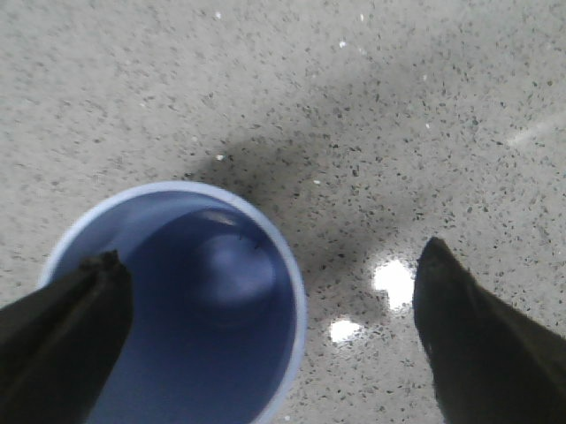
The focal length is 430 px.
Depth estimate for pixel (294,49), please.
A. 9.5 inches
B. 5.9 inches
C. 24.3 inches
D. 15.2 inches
A.
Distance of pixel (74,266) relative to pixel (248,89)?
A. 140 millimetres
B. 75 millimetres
A.
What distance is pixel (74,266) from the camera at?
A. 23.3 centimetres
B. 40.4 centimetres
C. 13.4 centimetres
C.
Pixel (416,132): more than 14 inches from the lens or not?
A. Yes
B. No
B.
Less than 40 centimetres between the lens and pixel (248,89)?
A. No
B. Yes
B.
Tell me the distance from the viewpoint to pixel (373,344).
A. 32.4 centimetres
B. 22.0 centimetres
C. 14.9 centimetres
B.
